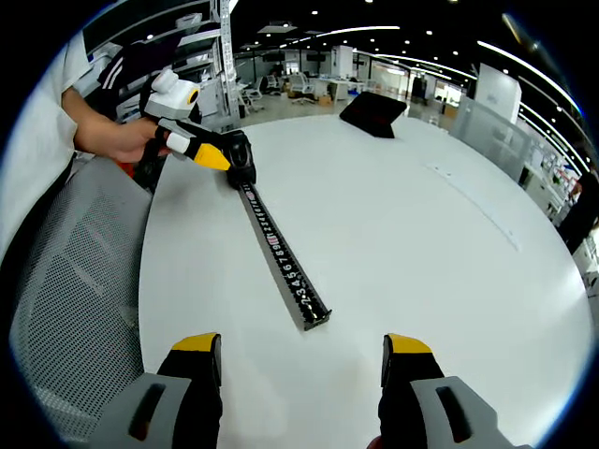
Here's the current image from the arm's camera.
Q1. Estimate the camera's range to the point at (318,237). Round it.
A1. About 24 centimeters.

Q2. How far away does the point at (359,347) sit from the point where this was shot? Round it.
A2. About 15 centimeters.

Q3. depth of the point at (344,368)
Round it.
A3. About 14 centimeters.

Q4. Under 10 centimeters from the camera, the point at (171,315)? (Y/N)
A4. N.

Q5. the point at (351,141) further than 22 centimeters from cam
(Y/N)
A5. Y.

